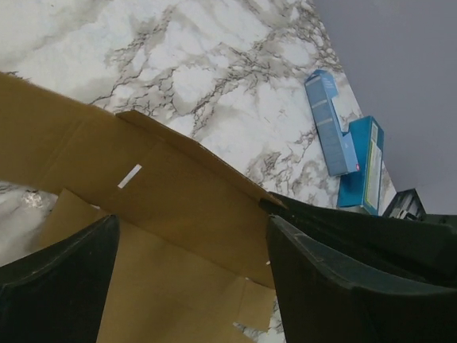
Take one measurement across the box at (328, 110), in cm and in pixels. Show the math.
Actual size ≈ 16.6 cm
Edge pixels: (317, 70), (345, 173)
Size in pixels = √((345 - 317)² + (173 - 70)²) = 107 px
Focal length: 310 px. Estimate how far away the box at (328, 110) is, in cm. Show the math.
Depth = focal length · actual size / size in pixels = 310 · 16.6 / 107 = 48.1 cm
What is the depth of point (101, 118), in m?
0.194
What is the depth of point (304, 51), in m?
0.525
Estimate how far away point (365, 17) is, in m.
0.575
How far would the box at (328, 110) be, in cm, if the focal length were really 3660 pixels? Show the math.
Depth = focal length · actual size / size in pixels = 3660 · 16.6 / 107 = 567.8 cm
